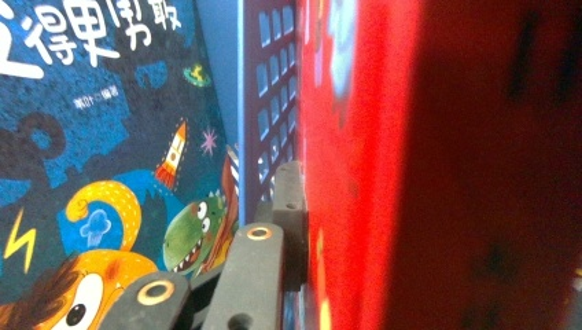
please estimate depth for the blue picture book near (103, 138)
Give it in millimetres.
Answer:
Roughly 133 mm from the viewpoint.
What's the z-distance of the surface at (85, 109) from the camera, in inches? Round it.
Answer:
5 in, roughly.
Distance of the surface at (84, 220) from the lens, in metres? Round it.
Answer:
0.13 m.
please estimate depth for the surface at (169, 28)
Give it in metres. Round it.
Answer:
Roughly 0.17 m from the viewpoint.
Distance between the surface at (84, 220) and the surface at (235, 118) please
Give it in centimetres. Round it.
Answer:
approx 13 cm
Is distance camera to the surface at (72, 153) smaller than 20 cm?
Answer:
yes
